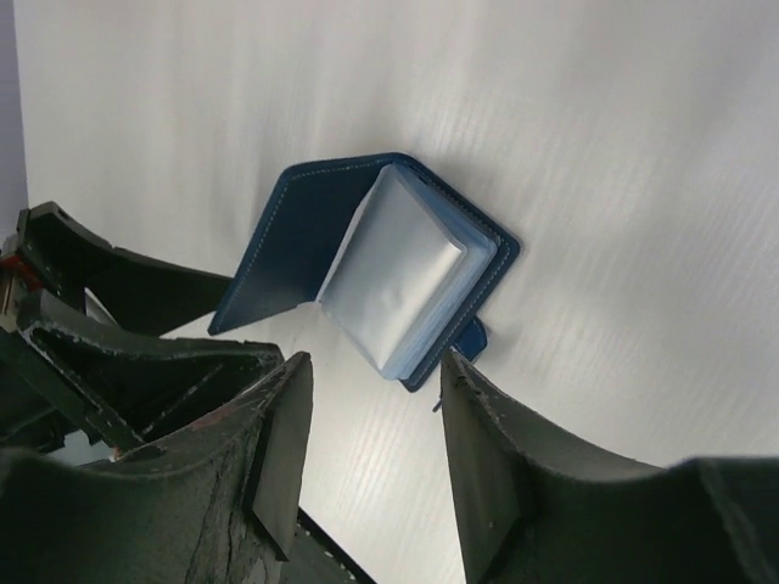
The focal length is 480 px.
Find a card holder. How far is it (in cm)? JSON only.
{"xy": [420, 243], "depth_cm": 22.4}
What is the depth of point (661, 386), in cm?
18.8
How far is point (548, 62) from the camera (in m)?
0.190
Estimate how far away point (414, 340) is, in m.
0.245
